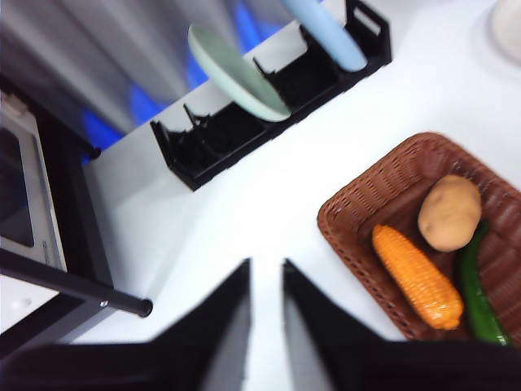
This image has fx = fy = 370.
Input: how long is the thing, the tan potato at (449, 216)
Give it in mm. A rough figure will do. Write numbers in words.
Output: Eighty-six millimetres
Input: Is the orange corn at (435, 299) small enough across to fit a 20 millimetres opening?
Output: No
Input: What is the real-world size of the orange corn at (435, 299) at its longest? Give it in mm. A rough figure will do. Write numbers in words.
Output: One hundred thirty-nine millimetres
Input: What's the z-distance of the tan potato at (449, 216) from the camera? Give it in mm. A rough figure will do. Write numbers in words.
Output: Four hundred seven millimetres
